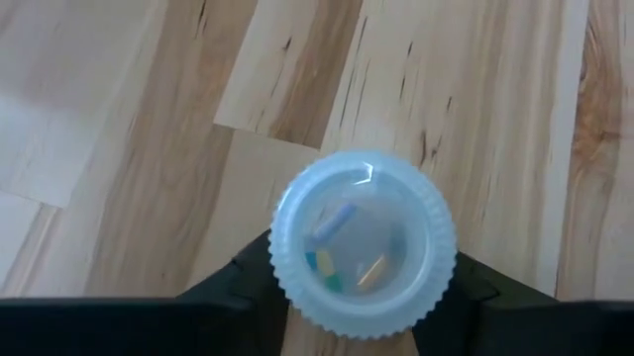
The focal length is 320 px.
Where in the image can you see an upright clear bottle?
(362, 240)

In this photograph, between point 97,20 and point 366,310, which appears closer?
point 366,310

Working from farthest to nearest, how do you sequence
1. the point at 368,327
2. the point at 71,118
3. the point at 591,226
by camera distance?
the point at 71,118 → the point at 591,226 → the point at 368,327

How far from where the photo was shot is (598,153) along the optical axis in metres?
0.119

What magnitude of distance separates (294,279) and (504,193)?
0.296 feet

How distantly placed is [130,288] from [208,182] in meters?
0.047

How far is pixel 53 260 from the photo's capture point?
0.120 meters

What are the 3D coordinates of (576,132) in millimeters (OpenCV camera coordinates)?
(98, -19, 121)

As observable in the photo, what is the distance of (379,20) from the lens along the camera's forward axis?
5.40 inches

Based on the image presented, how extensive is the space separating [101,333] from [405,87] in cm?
12.4

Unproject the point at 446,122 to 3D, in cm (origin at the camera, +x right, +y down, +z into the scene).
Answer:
(5.0, -2.3, 12.5)

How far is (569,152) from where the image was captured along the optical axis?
120 mm

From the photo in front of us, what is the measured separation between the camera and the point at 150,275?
0.383 ft

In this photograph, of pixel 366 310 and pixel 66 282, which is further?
pixel 66 282

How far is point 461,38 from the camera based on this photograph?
0.133m

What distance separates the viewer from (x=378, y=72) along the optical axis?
5.17 inches

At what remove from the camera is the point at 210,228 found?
0.120m

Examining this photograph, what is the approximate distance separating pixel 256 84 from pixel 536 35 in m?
0.118
